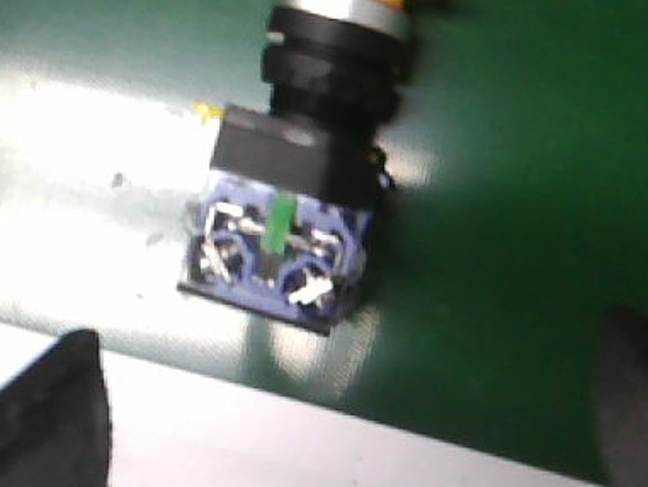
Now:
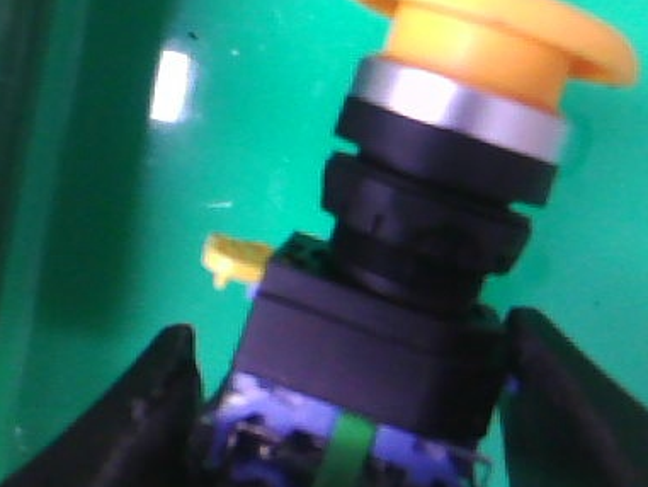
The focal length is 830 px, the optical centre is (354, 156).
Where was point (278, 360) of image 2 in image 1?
moved
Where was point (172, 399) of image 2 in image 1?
on the gripper
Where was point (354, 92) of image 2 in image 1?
moved
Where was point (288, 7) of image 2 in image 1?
out of view
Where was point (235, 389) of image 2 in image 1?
moved
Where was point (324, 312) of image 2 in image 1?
moved
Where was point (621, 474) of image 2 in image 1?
on the gripper
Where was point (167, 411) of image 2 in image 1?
on the gripper
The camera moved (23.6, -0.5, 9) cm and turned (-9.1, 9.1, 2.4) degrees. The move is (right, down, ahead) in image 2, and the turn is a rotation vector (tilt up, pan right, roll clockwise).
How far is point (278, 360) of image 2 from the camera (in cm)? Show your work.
Match in image 1: it moved, so can't triangulate
Depth ≈ 9.8 cm
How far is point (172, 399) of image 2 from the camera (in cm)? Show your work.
Match in image 1: it moves with the camera, so can't triangulate
Depth ≈ 9.4 cm
